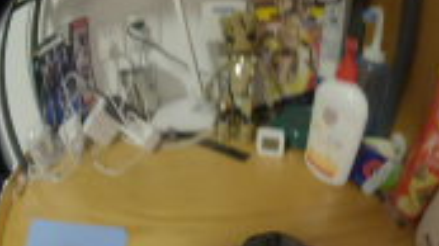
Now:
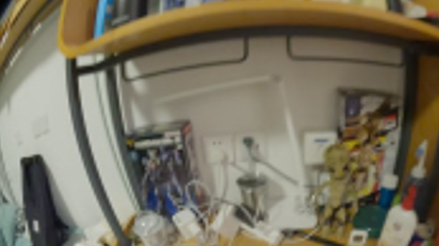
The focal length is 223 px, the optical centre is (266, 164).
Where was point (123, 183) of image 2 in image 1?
[34, 104]
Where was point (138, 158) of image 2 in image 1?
[38, 67]
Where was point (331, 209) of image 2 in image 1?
[229, 97]
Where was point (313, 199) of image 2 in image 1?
[212, 88]
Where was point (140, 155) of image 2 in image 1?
[40, 64]
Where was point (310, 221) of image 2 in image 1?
[206, 120]
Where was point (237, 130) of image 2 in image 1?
[128, 15]
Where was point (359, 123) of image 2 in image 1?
out of view
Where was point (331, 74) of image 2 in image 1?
out of view
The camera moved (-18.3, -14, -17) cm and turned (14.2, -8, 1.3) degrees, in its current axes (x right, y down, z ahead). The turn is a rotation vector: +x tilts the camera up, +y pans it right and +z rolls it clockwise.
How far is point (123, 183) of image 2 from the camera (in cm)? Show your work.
In image 1: (34, 104)
Lens distortion: too large to triangulate
Depth ≈ 65.0 cm
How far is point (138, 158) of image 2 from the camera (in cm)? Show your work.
In image 1: (38, 67)
Lens distortion: too large to triangulate
Depth ≈ 55.5 cm
